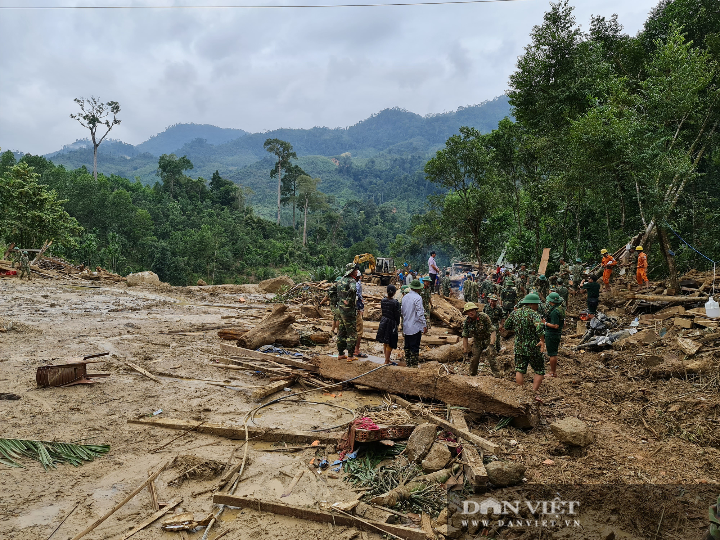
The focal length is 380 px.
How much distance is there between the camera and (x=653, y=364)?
7051mm

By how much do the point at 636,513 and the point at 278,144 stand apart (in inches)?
2446

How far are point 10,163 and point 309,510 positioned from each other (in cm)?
5158

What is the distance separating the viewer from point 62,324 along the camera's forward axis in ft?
34.9

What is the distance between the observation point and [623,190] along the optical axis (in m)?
14.4

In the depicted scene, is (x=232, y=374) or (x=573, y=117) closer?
(x=232, y=374)

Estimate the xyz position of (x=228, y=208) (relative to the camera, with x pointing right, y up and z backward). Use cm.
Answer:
(-1763, 825, -5019)

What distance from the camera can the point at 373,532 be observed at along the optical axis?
323 cm

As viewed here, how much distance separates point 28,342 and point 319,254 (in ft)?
134

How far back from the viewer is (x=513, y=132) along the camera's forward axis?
20000 millimetres

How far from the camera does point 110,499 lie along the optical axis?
11.5 ft

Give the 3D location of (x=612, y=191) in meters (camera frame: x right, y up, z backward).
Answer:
(9.50, 2.96, -14.12)

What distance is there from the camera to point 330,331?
11.3 metres

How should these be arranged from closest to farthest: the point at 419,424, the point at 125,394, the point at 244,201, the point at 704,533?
1. the point at 704,533
2. the point at 419,424
3. the point at 125,394
4. the point at 244,201

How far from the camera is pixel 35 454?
4.07m

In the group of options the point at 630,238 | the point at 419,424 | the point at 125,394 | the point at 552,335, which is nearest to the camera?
the point at 419,424

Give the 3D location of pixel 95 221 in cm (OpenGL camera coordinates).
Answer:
(-2509, 463, -3569)

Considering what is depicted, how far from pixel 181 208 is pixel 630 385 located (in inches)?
1893

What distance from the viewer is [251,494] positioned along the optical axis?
3664 millimetres

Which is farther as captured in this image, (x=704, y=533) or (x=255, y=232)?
(x=255, y=232)

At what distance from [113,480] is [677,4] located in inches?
991

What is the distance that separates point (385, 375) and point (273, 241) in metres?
39.3
